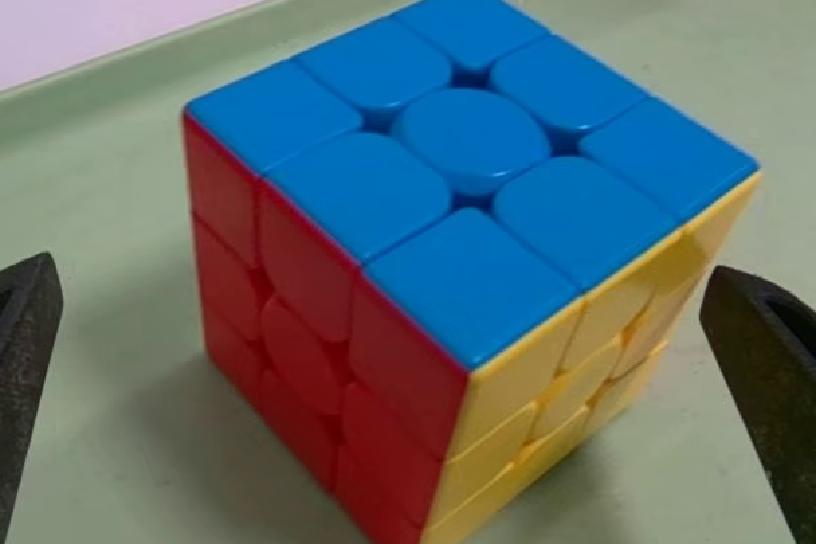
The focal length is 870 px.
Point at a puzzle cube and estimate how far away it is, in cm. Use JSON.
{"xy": [466, 208], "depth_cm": 10.3}
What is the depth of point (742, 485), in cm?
14.5
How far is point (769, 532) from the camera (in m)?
0.140
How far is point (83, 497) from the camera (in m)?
0.138
